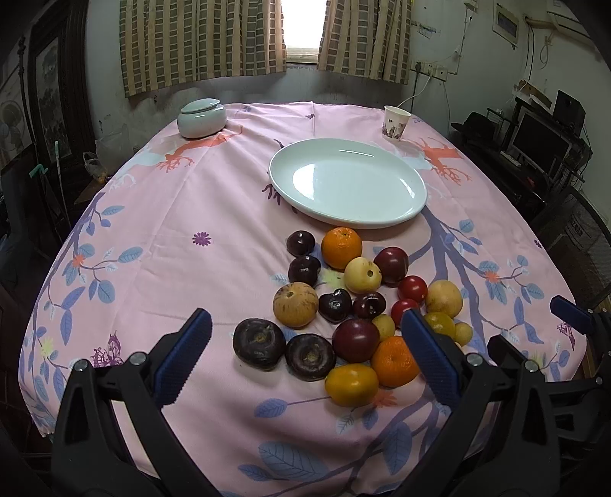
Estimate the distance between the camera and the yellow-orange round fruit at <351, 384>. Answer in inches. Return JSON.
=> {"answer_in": 5.9}
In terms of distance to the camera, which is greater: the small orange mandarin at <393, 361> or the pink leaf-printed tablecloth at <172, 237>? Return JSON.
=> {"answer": "pink leaf-printed tablecloth"}
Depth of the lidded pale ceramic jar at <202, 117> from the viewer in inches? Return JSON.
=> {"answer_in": 19.3}
